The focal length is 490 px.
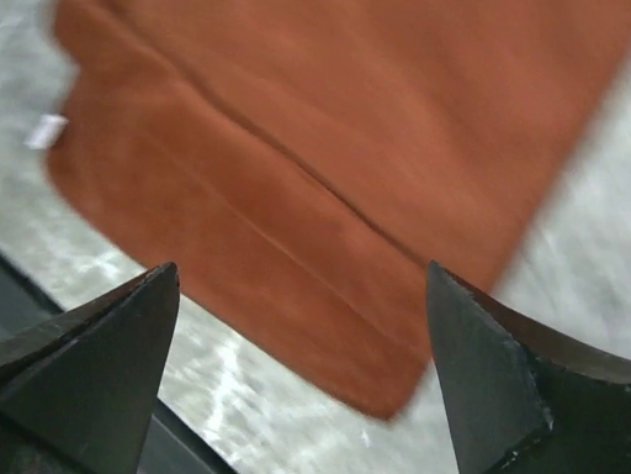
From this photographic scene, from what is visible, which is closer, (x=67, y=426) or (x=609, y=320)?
(x=67, y=426)

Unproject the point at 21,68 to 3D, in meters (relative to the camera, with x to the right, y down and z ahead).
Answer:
(-0.210, -0.120, 0.339)

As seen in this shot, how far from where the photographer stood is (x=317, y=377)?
0.873ft

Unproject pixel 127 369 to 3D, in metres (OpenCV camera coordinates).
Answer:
(-0.043, 0.030, 0.111)

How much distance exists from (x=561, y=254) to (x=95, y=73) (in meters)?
0.290

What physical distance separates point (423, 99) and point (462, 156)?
0.032 meters

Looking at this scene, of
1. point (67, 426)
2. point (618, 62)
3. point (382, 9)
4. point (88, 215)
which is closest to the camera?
point (67, 426)

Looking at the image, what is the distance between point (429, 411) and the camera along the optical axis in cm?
24.5

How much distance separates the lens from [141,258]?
12.04 inches

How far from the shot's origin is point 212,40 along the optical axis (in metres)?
0.268

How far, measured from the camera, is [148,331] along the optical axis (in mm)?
123

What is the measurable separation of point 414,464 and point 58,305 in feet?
0.856

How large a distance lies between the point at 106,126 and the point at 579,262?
28.0cm

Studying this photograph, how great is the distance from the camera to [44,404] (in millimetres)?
78

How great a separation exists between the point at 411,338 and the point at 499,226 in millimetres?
70

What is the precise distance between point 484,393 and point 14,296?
370mm

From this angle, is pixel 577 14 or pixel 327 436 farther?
pixel 327 436

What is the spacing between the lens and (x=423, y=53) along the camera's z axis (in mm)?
222

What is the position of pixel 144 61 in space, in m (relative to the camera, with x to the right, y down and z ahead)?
(-0.104, -0.107, 0.289)

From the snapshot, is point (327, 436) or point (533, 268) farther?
point (327, 436)

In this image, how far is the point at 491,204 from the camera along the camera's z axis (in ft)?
0.723

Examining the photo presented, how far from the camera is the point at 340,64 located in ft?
0.785

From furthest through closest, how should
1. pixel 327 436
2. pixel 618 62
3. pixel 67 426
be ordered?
pixel 327 436
pixel 618 62
pixel 67 426
